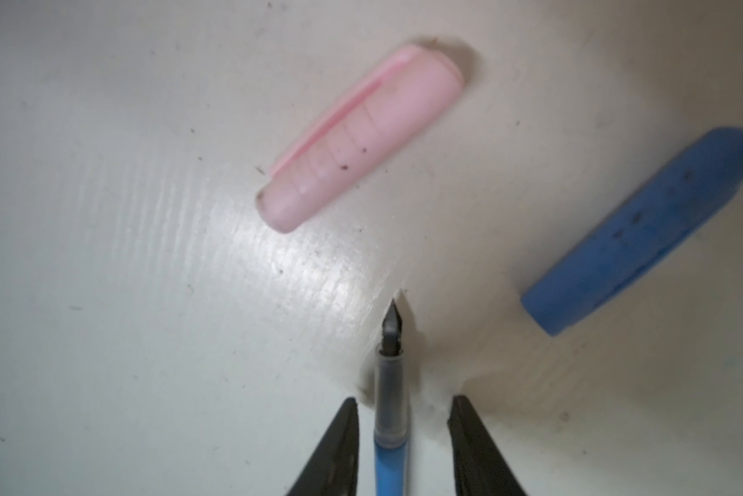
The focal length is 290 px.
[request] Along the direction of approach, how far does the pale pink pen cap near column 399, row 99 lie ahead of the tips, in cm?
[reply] 1.1 cm
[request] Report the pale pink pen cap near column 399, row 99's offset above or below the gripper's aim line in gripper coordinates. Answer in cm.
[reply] up: 8.7 cm
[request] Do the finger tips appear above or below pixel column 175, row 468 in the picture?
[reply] above
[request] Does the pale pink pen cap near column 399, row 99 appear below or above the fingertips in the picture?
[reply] above
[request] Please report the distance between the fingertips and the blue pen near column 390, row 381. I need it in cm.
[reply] 1.1 cm
